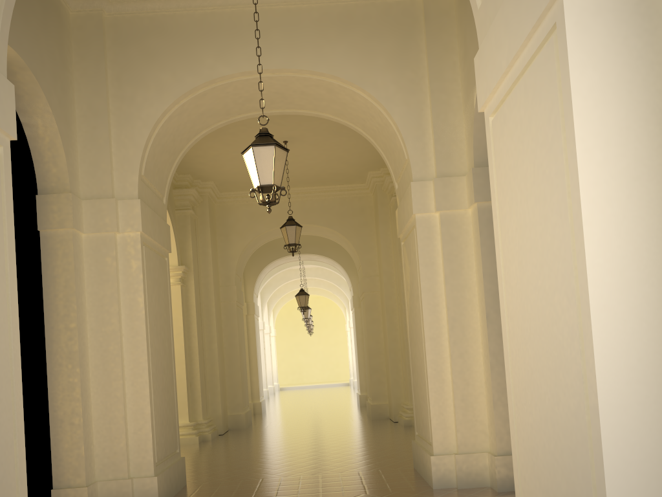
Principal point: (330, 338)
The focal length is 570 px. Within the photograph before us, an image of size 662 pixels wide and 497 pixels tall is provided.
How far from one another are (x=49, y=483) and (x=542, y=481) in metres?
5.68

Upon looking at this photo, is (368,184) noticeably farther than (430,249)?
Yes

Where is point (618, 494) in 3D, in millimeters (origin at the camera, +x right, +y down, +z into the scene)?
(1447, 781, 2851)

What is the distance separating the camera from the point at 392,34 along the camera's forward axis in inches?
296

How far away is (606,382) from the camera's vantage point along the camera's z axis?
2.87 m

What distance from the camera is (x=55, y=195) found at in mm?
6902

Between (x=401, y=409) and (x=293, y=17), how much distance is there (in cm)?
982

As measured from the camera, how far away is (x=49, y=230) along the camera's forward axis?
691cm

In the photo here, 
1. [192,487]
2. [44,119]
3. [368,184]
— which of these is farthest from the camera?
[368,184]

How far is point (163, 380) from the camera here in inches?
315

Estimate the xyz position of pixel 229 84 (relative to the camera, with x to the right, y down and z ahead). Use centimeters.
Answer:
(-139, -346, 771)

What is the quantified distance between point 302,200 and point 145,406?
33.0 ft

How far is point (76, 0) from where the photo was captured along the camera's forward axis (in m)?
7.25

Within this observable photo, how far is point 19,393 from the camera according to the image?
4.14 metres

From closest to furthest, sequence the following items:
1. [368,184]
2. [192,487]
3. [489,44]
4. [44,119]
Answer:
1. [489,44]
2. [44,119]
3. [192,487]
4. [368,184]

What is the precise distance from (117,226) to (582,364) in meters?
6.09

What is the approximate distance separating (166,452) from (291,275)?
22.2 meters

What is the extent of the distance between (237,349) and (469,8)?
1082cm

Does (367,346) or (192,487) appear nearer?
(192,487)

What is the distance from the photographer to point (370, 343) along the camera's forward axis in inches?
625

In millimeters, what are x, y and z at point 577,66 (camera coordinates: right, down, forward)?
(1277, -1407, 2932)

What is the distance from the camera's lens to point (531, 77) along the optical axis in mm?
3411
